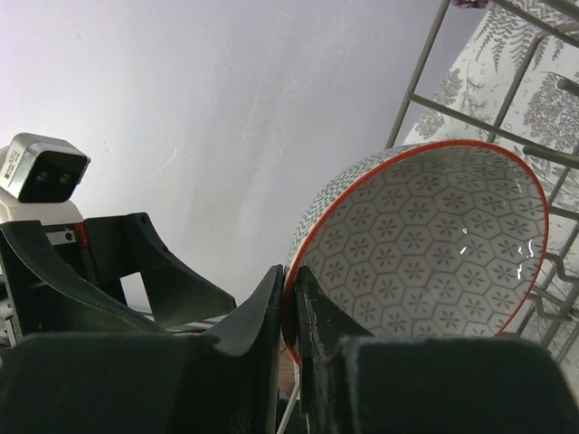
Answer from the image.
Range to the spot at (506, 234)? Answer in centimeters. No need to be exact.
16

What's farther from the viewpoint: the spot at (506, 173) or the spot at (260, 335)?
spot at (506, 173)

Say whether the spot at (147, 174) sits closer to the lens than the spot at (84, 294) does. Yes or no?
No

